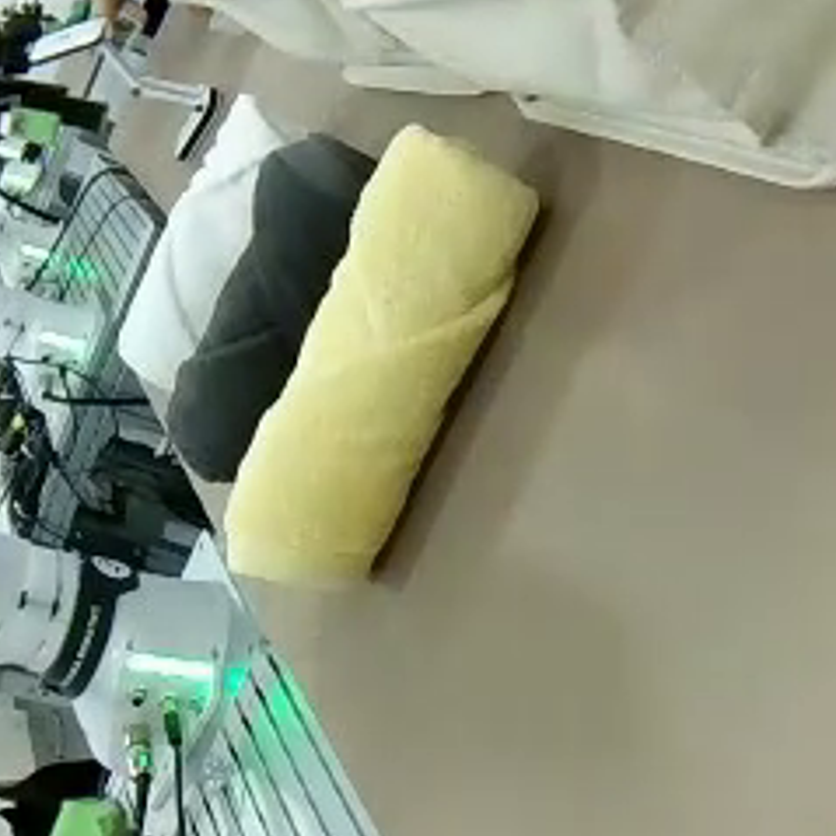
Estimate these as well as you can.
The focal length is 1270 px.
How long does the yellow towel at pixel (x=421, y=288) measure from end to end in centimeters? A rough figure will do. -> 21
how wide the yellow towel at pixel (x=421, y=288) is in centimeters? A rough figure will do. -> 7
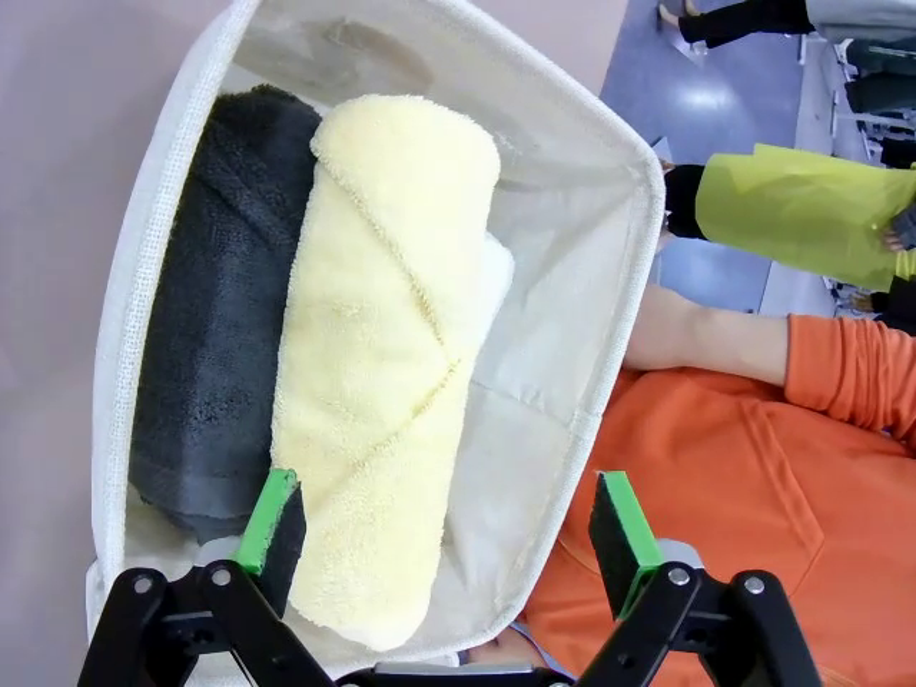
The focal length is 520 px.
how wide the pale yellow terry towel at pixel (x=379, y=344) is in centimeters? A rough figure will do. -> 7
